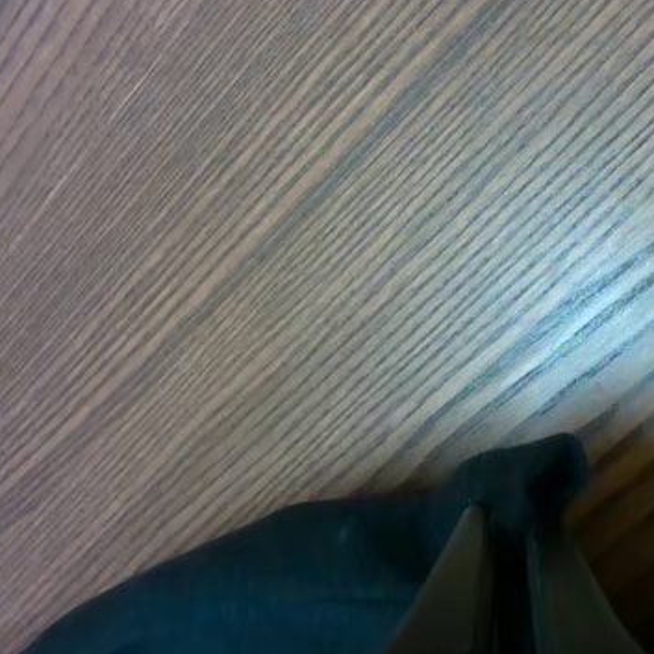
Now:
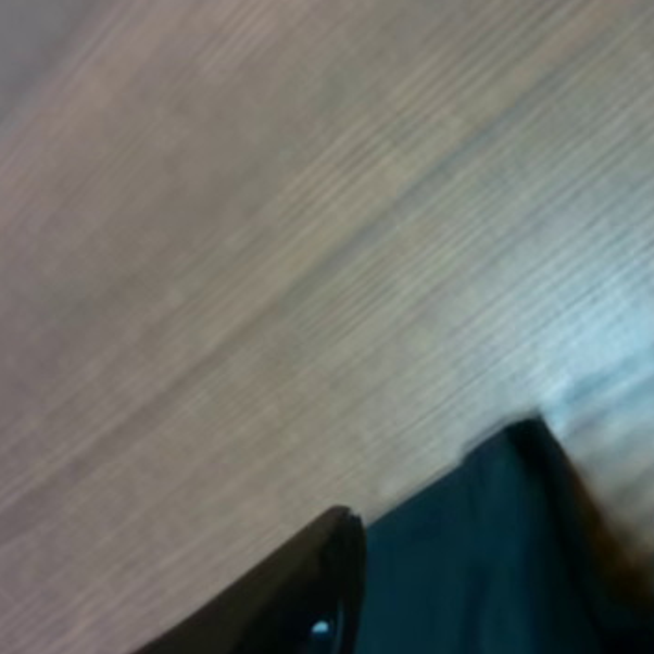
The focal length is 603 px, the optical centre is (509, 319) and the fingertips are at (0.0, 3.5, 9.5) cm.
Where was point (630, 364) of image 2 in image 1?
[631, 265]
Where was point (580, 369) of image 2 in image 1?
[581, 277]
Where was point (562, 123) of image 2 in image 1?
[539, 30]
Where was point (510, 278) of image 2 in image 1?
[499, 195]
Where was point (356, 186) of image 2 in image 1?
[329, 118]
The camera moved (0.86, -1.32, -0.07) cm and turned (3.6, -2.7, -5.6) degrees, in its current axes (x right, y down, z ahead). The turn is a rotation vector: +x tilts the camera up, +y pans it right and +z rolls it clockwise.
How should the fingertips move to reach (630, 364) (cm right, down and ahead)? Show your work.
Match in image 1: (631, 265)
Lens distortion: small
Without the rotation = (631, 265) rotated by (-3.6, 2.7, 5.6) degrees = (663, 316)
Disparity in y = 316 - 364 = -48 px
Pixels from centre = 316 - 319 = -3 px
Depth = (focal length * move down - pixels from centre * move ahead) / disparity = (603 * (-1.32) - (-3) * (-0.07)) / (-48) = (-795.96 - 0.21) / (-48) = -796.17 / (-48) = 16.6 cm
Right of the camera = (x - centre x) * depth / focal length = (630 - 509) * 16.6 / 603 = 3.3 cm
Down from the camera = (y - centre y) * depth / focal length = (364 - 319) * 16.6 / 603 = 1.2 cm
From the fingertips = (right, down, depth) - fingertips = (3.3, 1.2, 16.6) - (0.0, 3.5, 9.5) = (3.3, -2.3, 7.1) cm
Would the fingertips close on that exact spot? no
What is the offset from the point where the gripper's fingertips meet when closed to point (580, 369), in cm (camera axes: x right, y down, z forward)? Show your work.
Match in image 1: (581, 277)
Lens distortion: small
Without the rotation = (581, 277) rotated by (-3.6, 2.7, 5.6) degrees = (612, 323)
Disparity in y = 323 - 369 = -46 px
Pixels from centre = 323 - 319 = 4 px
Depth = (focal length * move down - pixels from centre * move ahead) / disparity = (603 * (-1.32) - 4 * (-0.07)) / (-46) = (-795.96 - (-0.28)) / (-46) = -795.68 / (-46) = 17.3 cm
Right of the camera = (x - centre x) * depth / focal length = (580 - 509) * 17.3 / 603 = 2.0 cm
Down from the camera = (y - centre y) * depth / focal length = (369 - 319) * 17.3 / 603 = 1.4 cm
From the fingertips = (right, down, depth) - fingertips = (2.0, 1.4, 17.3) - (0.0, 3.5, 9.5) = (2.0, -2.1, 7.8) cm
Would the fingertips close on that exact spot? no
